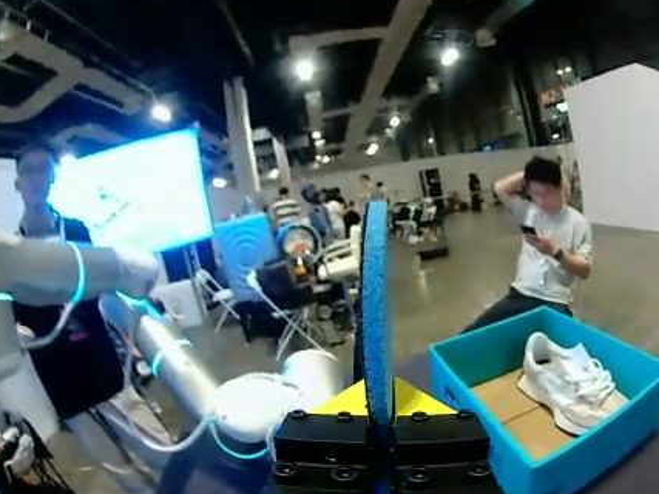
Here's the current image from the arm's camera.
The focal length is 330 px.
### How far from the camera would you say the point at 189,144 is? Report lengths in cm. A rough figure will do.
168 cm

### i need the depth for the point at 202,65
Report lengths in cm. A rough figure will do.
519 cm

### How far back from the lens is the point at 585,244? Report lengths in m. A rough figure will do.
1.27 m

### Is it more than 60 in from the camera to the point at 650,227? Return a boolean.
true

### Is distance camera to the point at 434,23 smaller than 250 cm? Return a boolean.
false

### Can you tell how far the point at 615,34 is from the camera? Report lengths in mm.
3050 mm

